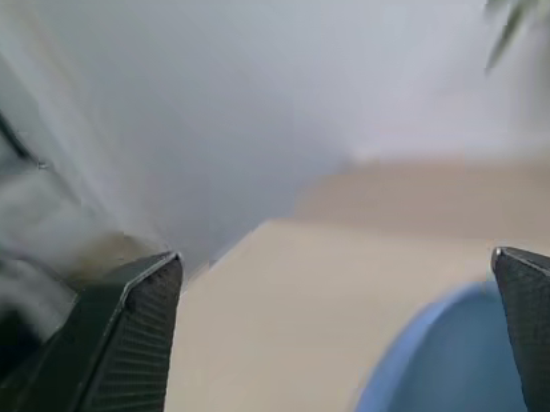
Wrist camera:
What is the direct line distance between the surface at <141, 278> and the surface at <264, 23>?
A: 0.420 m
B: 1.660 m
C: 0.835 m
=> C
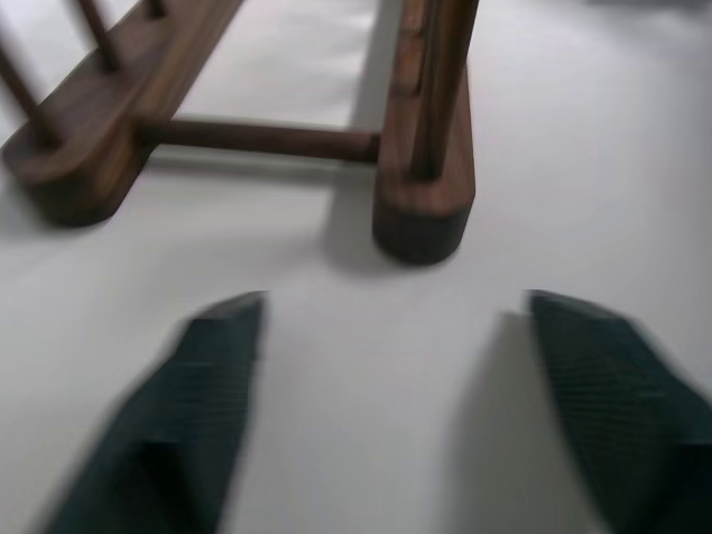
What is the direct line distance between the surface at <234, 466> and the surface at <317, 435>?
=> 0.017 m
